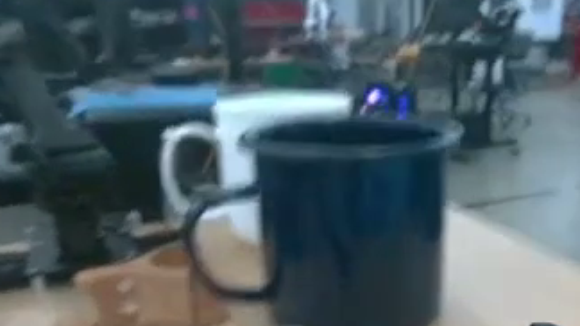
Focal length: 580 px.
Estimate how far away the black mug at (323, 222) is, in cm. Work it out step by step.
Real size ≈ 11.4 cm
Opposite edges: (189, 209), (442, 235)
Size in the image = √((442 - 189)² + (235 - 209)²) = 254 px
Distance from the camera = focal length × real size / size in the image = 580 × 11.4 / 254 = 26.0 cm
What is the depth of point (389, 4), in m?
5.41
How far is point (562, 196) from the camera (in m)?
3.79
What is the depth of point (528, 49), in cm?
577.0
